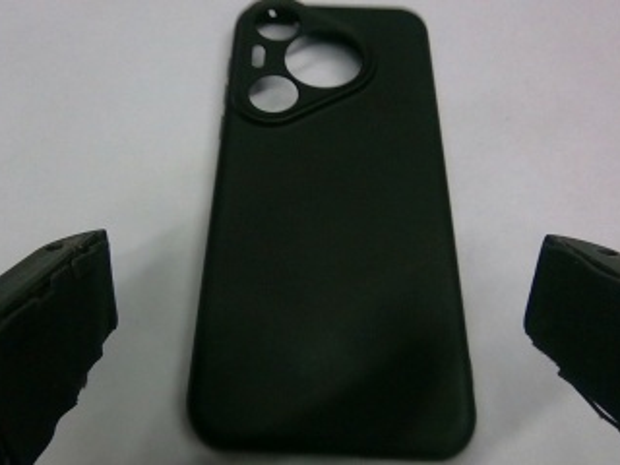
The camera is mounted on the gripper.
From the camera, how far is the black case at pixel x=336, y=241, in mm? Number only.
127
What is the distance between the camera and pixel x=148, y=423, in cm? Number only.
11.3
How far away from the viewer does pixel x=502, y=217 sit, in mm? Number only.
144
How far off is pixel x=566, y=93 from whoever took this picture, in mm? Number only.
166
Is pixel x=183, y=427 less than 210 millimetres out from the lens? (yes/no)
Yes.
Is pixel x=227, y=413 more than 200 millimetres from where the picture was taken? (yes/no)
No.
